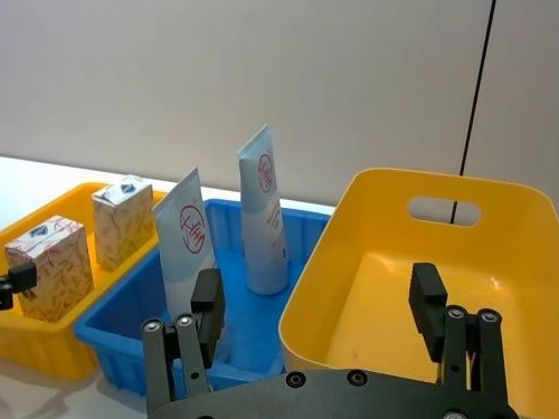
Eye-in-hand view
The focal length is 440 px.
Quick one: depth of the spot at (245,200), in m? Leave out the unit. 0.403
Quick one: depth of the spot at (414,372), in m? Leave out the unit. 0.356
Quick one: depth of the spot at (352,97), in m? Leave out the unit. 0.536
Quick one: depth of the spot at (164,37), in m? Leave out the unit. 0.597
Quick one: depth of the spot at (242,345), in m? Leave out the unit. 0.394
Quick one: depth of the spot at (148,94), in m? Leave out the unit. 0.652
